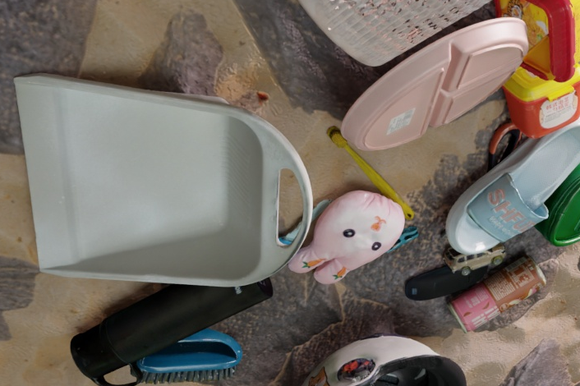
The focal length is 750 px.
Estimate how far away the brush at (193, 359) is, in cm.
98.1
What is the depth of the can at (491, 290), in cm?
114.9
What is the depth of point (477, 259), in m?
1.07
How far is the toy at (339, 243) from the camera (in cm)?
97.4
